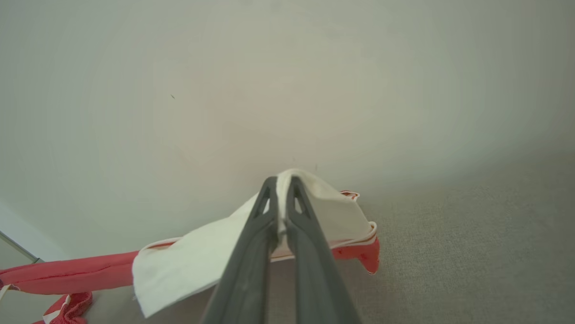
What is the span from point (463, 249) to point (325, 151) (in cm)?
26.1

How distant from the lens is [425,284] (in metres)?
0.190

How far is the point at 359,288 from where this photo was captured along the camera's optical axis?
0.210 meters

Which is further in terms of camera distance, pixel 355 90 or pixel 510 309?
pixel 355 90

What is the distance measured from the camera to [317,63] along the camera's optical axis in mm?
339

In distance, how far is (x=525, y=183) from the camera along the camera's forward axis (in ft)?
0.759

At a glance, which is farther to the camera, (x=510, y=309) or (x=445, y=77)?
(x=445, y=77)

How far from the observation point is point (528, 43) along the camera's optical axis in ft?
0.904

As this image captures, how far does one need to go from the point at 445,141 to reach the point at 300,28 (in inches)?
11.27

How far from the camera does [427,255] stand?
209mm

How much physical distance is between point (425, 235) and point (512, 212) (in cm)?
8.2

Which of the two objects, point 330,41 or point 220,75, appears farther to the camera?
point 220,75

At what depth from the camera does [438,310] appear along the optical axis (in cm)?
17.2

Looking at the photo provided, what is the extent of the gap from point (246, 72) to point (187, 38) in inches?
3.75

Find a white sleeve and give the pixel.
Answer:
[195, 259]

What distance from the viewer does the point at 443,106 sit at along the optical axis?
341 millimetres

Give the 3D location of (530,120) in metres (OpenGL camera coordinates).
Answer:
(0.360, 0.061, -0.328)

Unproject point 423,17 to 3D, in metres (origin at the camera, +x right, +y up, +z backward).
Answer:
(0.171, 0.181, -0.283)
